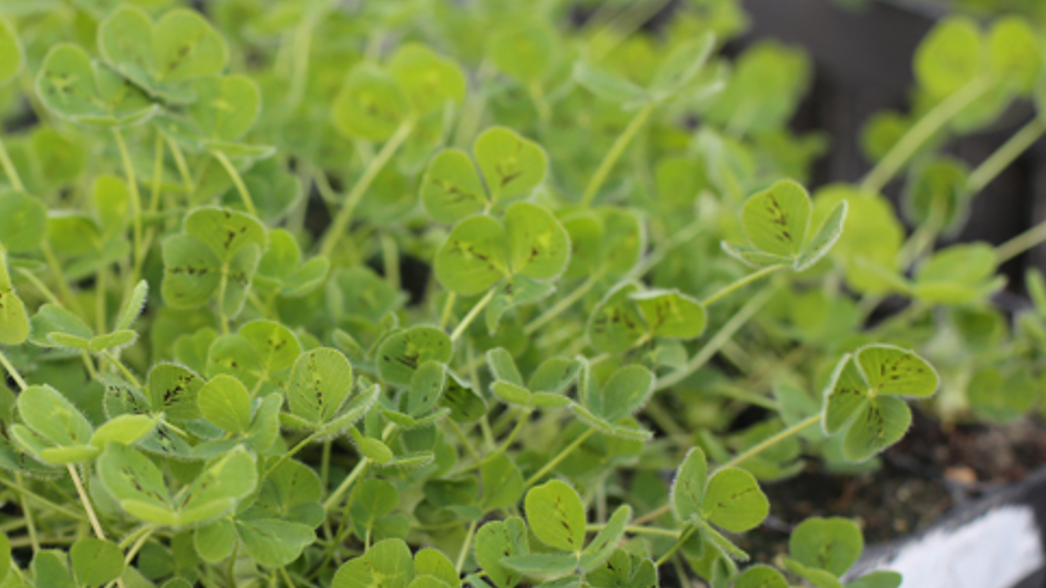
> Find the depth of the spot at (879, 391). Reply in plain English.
Measured from the camera, the spot at (879, 391) is 390mm away.
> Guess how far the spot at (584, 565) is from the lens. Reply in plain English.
The spot at (584, 565) lies at roughly 370mm from the camera.
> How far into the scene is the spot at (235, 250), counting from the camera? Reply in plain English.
In this image, the depth of the spot at (235, 250) is roughly 396mm.
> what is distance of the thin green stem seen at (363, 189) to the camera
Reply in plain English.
The camera sees the thin green stem seen at (363, 189) at a depth of 445mm.
